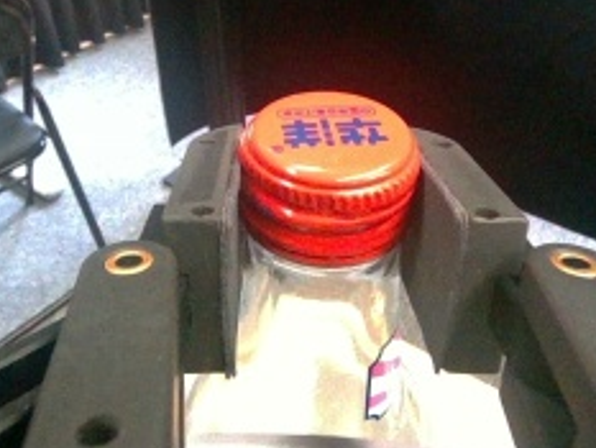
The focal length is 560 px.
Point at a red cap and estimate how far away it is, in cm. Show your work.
Position in the image: (326, 149)
Endpoints: (244, 179), (415, 179)
Size in the image = 415 - 244 = 171 px
Physical size: about 2.7 cm
Distance = focal length * physical size / size in the image = 560 * 2.7 / 171 = 8.8 cm
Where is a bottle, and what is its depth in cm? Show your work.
Position in the image: (331, 357)
Endpoints: (308, 433), (321, 93)
Size in the image = sqrt((321 - 308)^2 + (433 - 93)^2) = 340 px
Physical size: about 6.2 cm
Distance = focal length * physical size / size in the image = 560 * 6.2 / 340 = 10.2 cm
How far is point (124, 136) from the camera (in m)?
1.898
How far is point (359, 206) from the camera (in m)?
0.085
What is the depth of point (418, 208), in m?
0.092
